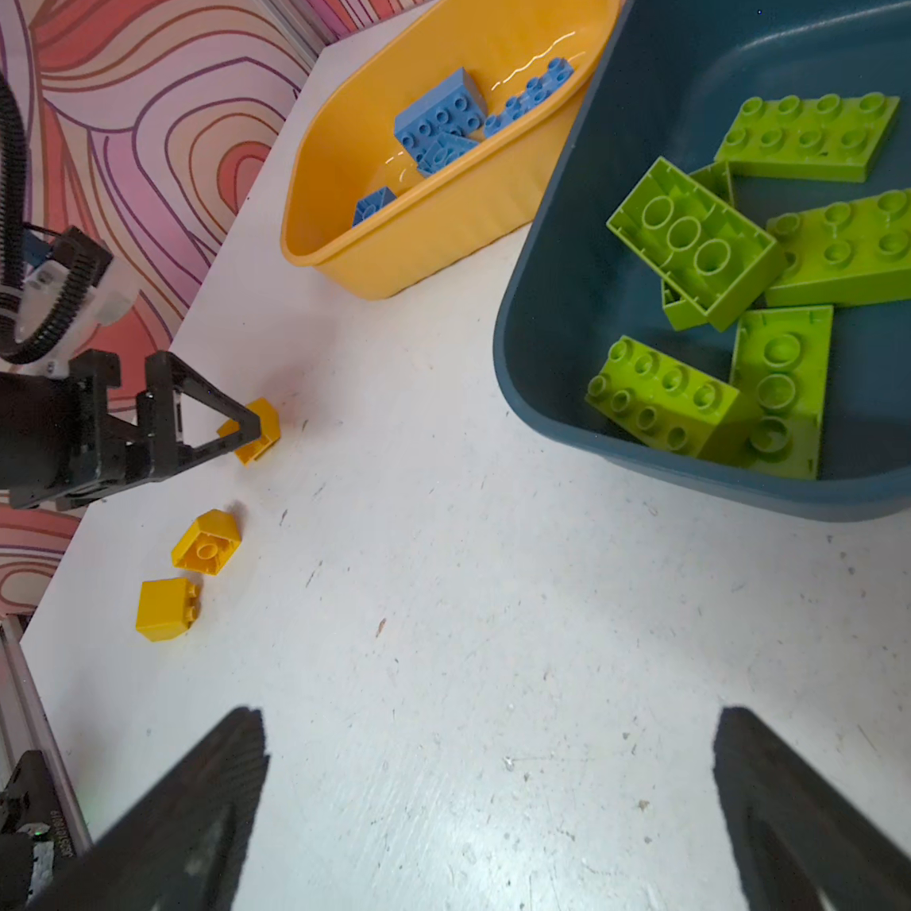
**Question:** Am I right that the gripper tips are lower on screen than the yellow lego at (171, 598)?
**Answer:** Yes

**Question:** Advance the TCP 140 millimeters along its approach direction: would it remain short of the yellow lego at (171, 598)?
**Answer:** Yes

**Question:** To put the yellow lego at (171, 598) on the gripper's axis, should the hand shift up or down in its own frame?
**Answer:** Down

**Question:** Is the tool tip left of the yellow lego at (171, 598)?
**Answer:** No

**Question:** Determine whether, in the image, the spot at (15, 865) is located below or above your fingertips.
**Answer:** Below

